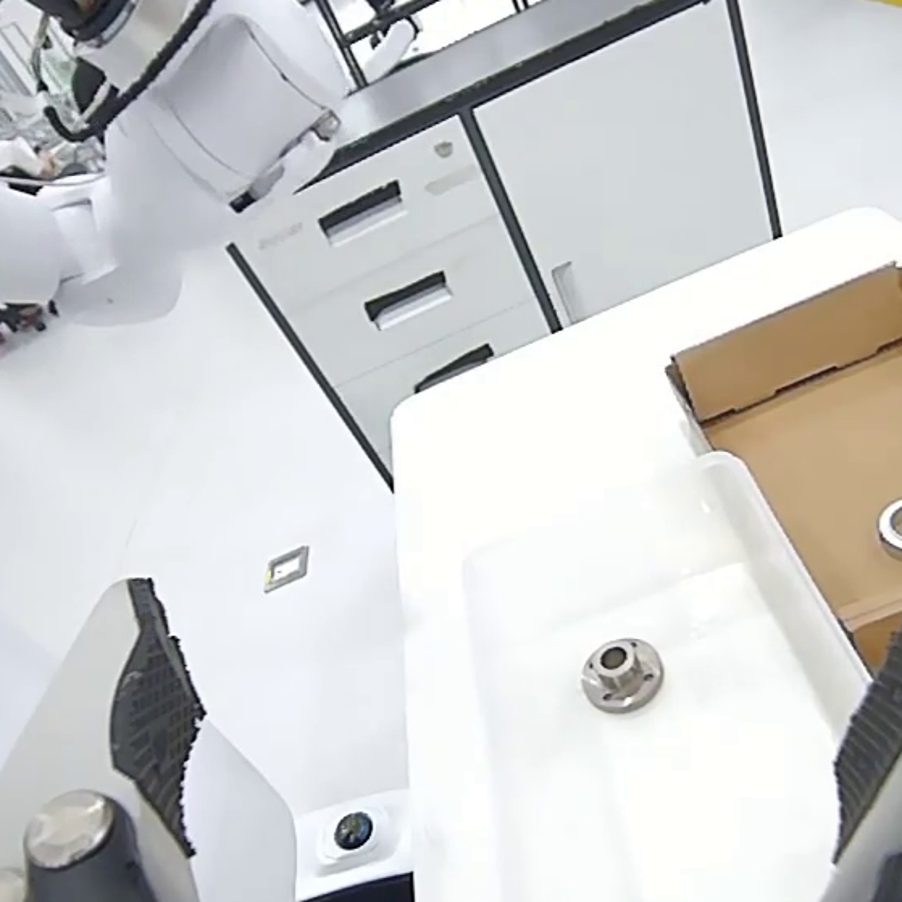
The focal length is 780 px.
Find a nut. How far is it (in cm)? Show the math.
Location: (622, 673)
Opposite edges: (585, 688), (660, 663)
Apparent size = √((660 − 585)² + (688 − 663)²) = 79 px
Actual size ≈ 5.3 cm
Depth = focal length × actual size ÷ apparent size = 780 × 5.3 ÷ 79 = 52.3 cm
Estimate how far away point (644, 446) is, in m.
0.698
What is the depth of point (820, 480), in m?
0.587
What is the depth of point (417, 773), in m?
0.538
